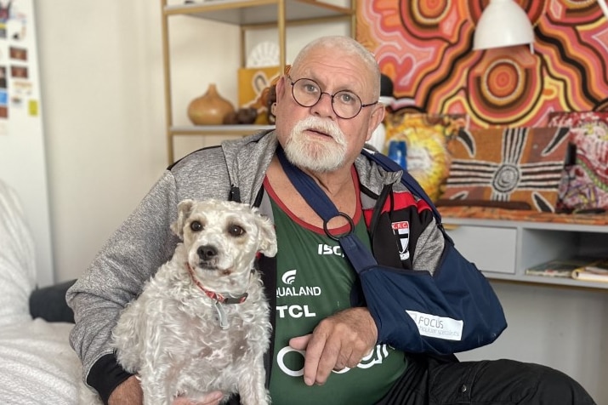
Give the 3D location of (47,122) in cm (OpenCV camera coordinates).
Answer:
(-129, -40, 333)

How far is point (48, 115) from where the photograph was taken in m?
3.32

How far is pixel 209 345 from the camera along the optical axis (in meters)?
1.26

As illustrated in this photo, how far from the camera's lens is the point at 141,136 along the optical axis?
3145mm

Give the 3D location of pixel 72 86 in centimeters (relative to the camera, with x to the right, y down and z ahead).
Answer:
(-113, -57, 325)

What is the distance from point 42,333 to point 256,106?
125 cm

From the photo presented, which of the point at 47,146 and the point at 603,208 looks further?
the point at 47,146

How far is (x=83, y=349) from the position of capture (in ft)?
4.48

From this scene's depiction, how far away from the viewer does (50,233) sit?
3.31m

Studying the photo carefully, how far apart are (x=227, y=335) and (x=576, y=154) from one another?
1.56m

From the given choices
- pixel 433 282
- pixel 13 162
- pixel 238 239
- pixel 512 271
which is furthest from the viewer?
pixel 13 162

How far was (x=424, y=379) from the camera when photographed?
4.88 ft

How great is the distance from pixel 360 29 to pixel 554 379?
173 cm

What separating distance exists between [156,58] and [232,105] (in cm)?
53

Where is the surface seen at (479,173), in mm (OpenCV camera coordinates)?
(635, -106, 2410)

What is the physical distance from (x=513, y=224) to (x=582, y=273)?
0.80 ft

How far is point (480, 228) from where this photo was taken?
2125mm

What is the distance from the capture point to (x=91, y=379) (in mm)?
1323

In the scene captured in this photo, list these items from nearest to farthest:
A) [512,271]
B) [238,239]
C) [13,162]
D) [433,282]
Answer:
[238,239] → [433,282] → [512,271] → [13,162]

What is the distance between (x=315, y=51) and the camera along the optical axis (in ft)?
5.11

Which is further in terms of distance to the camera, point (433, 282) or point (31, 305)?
point (31, 305)

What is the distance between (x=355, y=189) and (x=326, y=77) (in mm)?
289

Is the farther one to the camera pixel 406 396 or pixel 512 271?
pixel 512 271
